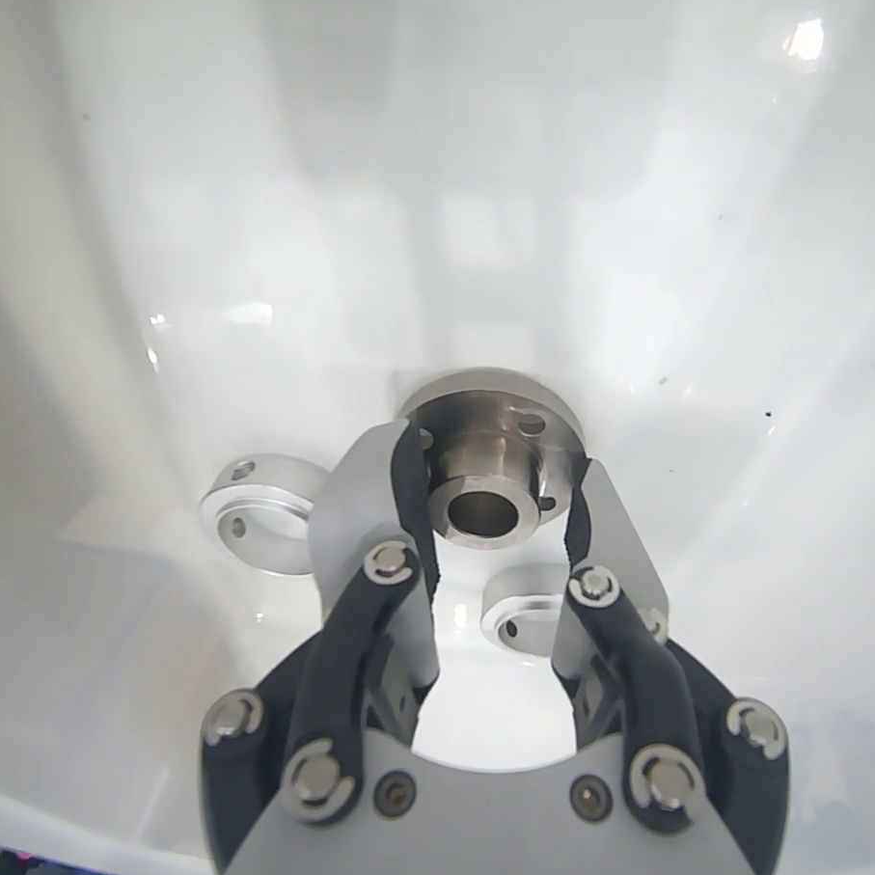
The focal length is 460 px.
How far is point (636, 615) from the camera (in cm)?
8.4
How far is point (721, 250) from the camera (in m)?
0.094
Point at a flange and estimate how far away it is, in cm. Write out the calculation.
Position in the image: (505, 451)
Edges: (475, 370), (524, 539)
Size in pixels = √((524 - 475)² + (539 - 370)²) = 176 px
Real size ≈ 4.8 cm
Distance from the camera = focal length × real size / size in pixels = 460 × 4.8 / 176 = 12.5 cm
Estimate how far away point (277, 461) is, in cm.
14.0
